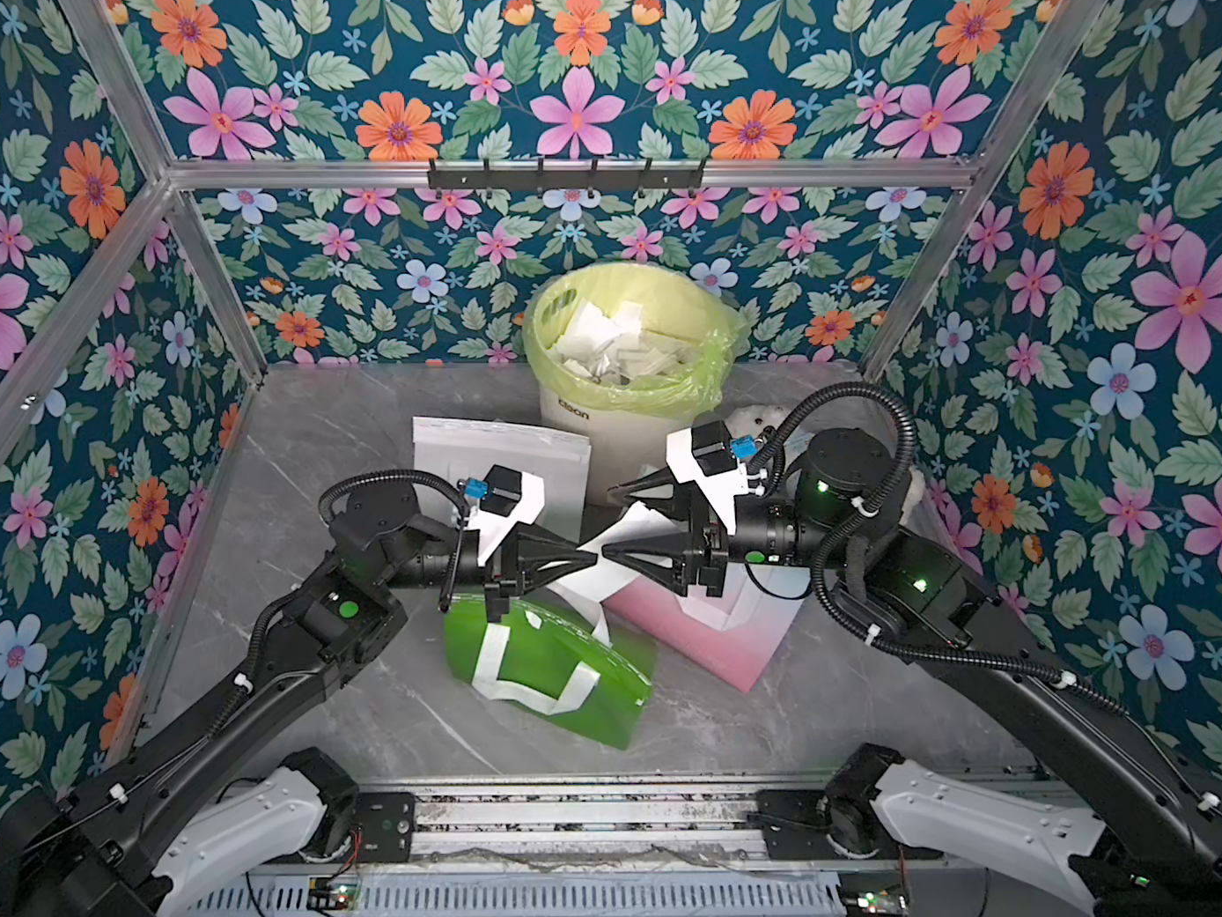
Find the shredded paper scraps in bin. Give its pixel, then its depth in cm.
(617, 346), 101.8 cm
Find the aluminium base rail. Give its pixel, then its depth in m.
(547, 824), 0.763 m
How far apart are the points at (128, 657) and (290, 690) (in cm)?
57.7
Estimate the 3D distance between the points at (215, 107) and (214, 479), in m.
0.60
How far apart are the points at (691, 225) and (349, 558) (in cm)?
77.7
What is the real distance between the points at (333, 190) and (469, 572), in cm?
69.2
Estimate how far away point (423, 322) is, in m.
1.19
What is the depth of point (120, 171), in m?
0.88
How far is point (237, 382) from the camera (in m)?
1.22
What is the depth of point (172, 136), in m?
0.92
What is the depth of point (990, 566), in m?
0.97
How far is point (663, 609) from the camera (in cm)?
81.7
